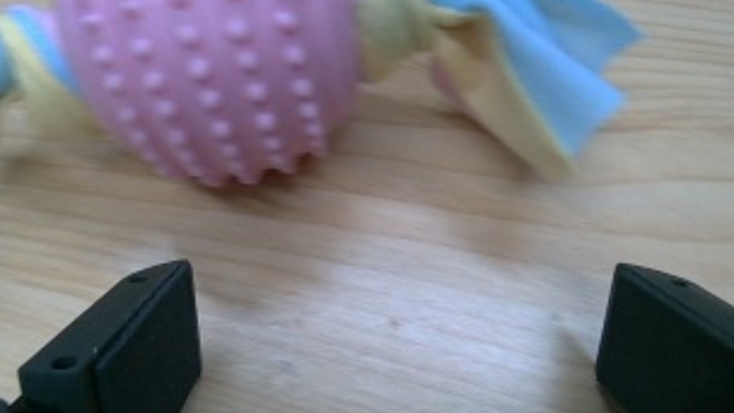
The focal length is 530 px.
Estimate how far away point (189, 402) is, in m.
0.099
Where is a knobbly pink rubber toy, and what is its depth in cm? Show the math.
Position in the image: (216, 66)
Endpoints: (83, 84), (356, 84)
Size in pixels = 356 − 83 = 273 px
Real size ≈ 4.7 cm
Distance from the camera = focal length × real size / size in pixels = 530 × 4.7 / 273 = 9.1 cm
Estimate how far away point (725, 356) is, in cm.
6.4
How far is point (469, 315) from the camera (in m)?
0.107
